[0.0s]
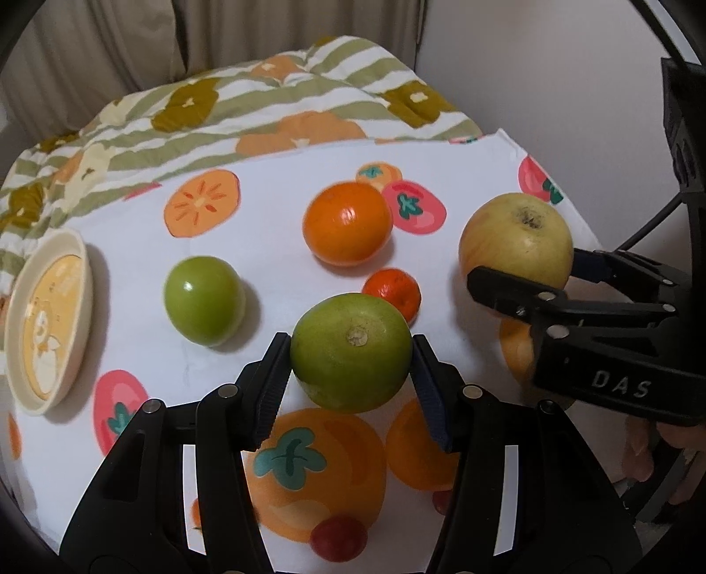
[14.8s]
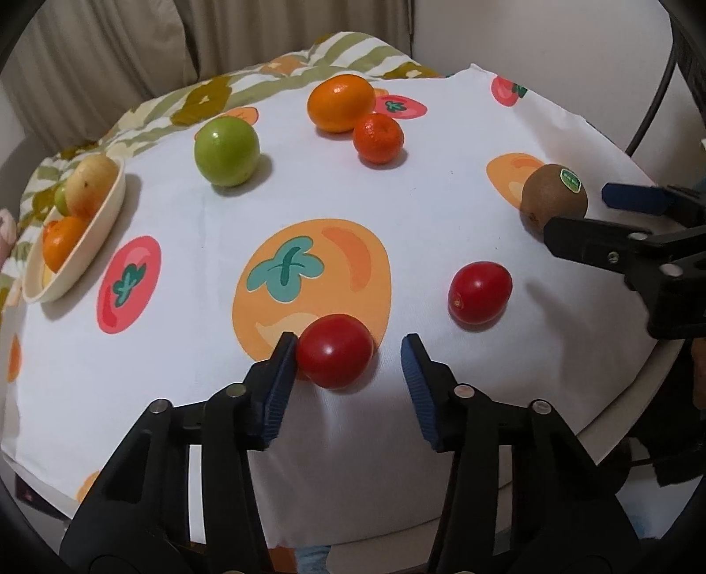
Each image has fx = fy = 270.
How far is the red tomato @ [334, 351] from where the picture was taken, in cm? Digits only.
10.3

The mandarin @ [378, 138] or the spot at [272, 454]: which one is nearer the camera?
spot at [272, 454]

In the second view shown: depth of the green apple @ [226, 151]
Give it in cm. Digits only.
16.3

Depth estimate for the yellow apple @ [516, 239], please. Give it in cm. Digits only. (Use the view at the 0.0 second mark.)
11.5

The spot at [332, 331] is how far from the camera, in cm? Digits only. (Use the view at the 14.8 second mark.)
10.7

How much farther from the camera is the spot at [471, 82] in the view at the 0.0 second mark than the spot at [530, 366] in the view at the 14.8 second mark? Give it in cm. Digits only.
63.3

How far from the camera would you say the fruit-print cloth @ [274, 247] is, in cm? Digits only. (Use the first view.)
20.2

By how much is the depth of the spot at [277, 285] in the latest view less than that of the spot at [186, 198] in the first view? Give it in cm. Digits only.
7.7

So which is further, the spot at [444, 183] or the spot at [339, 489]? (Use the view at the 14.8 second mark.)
spot at [444, 183]

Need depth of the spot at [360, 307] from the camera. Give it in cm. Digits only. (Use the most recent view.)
13.8

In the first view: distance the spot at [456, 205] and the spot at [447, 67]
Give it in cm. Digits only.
101.0

